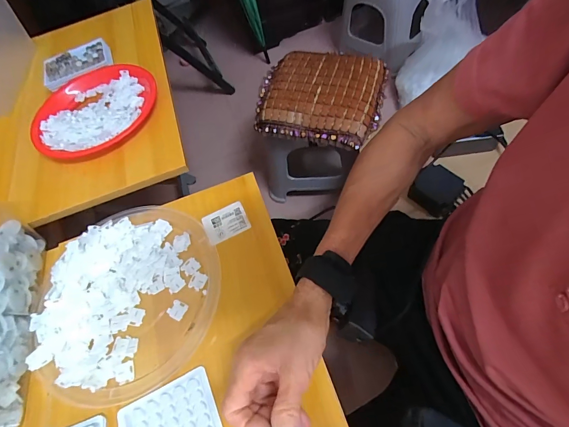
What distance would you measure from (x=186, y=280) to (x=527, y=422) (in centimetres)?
36.9

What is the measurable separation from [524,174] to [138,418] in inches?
16.44

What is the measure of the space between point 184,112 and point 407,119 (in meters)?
1.018

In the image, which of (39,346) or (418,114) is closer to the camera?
(418,114)

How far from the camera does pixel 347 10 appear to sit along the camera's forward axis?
102.6 cm

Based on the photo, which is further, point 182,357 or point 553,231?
point 182,357

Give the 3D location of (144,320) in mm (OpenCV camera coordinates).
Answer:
(-165, 126, 379)

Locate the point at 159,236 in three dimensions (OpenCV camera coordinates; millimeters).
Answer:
(-166, 30, 429)

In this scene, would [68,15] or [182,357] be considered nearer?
[182,357]

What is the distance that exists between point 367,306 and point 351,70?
2.008ft

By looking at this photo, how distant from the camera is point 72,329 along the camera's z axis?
1.228 ft

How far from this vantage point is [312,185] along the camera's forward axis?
0.915m

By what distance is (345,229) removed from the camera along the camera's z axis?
0.313m

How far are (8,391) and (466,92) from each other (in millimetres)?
537

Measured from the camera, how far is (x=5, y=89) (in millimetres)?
636

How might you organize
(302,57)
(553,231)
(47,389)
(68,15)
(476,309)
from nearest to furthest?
(553,231) < (476,309) < (47,389) < (302,57) < (68,15)

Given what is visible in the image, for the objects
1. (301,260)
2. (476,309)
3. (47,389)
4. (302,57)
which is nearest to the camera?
(476,309)

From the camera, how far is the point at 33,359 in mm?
360

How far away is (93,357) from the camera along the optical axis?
0.359 meters

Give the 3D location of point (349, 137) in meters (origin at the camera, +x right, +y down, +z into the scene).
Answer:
(0.142, -0.166, 0.712)

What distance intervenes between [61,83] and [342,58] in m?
0.603

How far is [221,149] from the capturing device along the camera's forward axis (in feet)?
3.801

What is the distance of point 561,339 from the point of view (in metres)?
0.234
